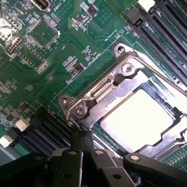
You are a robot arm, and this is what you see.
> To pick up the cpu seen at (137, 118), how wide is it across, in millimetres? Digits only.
43
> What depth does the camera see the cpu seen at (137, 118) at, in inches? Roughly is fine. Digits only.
6
